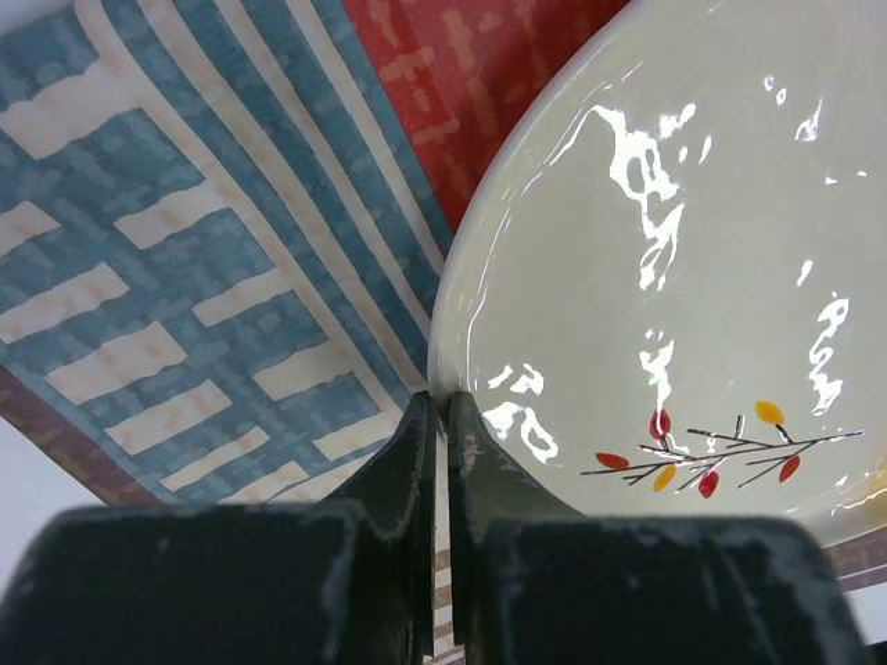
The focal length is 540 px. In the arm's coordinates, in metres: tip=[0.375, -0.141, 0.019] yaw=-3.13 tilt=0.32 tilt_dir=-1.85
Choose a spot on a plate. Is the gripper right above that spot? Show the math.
Plate: at (660, 324)
Where the gripper would land: (448, 399)
Offset right in the picture ≈ 0.058 m
Offset up in the picture ≈ 0.020 m
Picture right, in the arm's axes = (cos(yaw), sin(yaw)) = (cos(-3.13), sin(-3.13)) = (-1.000, -0.012)
Picture up, in the arm's axes = (-sin(yaw), cos(yaw)) = (0.012, -1.000)
Move = offset right × picture right + offset up × picture up = 0.058 × (-1.000, -0.012) + 0.020 × (0.012, -1.000) = (-0.058, -0.021) m
New position = tip + move = (0.375, -0.141) + (-0.058, -0.021) = (0.317, -0.162) m
Length of the move = √((-0.058)² + (-0.021)²) = 0.062 m
Lined up (within 0.02 m)? 0.062 ≥ 0.02, so no
